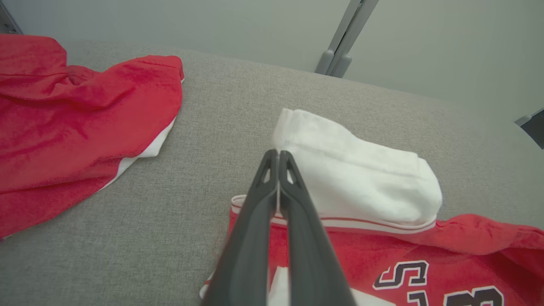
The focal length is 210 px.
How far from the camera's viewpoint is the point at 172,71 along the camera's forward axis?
246mm

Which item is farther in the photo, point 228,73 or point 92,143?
point 228,73

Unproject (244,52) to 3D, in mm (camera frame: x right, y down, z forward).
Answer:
(-92, -315, 692)

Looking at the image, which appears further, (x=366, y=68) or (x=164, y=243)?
(x=366, y=68)

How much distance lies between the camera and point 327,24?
0.63 metres

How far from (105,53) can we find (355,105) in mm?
377

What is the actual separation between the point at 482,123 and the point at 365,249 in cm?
45.8

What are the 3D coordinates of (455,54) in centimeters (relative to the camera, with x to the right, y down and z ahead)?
(64.5, -32.4, 69.8)

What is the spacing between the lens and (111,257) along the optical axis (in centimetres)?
15.7

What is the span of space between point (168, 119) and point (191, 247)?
0.438ft

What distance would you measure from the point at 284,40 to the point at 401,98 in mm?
418

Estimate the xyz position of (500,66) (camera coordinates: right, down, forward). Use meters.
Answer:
(0.853, -0.298, 0.721)

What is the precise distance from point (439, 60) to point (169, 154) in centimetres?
92.5

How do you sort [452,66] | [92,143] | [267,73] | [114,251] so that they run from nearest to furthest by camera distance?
[114,251]
[92,143]
[267,73]
[452,66]

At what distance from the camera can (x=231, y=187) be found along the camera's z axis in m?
0.21

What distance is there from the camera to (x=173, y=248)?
0.17 metres

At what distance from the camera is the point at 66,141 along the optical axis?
183 millimetres

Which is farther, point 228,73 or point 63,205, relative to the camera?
point 228,73

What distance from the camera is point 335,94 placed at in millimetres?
349

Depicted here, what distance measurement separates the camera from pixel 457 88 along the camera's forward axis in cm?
81.7

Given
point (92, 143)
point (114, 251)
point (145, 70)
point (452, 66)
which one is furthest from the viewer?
point (452, 66)

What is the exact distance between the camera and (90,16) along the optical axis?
1.889 ft

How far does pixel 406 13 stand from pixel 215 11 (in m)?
0.57
